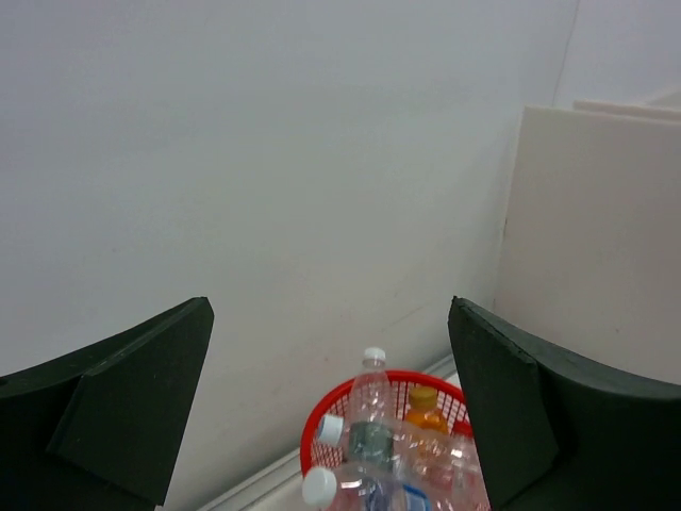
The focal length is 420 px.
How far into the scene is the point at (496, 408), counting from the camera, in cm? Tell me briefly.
The camera is 10.4 cm from the point at (496, 408).
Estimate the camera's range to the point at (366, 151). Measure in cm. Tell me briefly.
Approximately 64.3 cm.
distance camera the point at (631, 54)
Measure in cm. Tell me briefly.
Roughly 103.7 cm from the viewpoint.
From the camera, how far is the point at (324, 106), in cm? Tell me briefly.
About 57.1 cm.
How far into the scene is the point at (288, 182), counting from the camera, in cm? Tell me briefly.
It's 58.0 cm away.
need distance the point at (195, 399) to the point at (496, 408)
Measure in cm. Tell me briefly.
59.7 cm or so.
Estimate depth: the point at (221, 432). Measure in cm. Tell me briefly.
It's roughly 66.6 cm from the lens.
